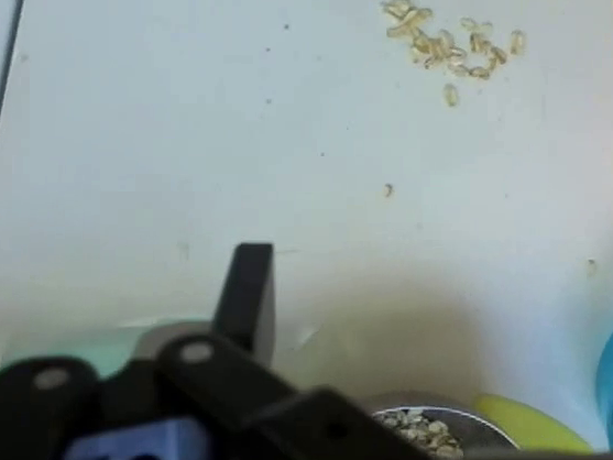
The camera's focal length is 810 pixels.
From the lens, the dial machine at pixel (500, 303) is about 41.9 cm away.
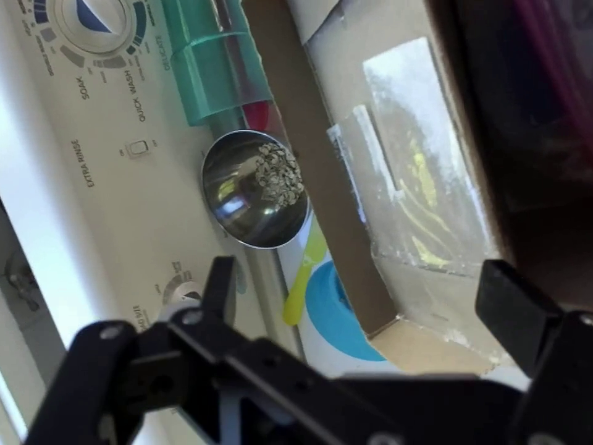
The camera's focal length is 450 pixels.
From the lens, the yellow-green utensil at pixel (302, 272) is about 51.2 cm away.
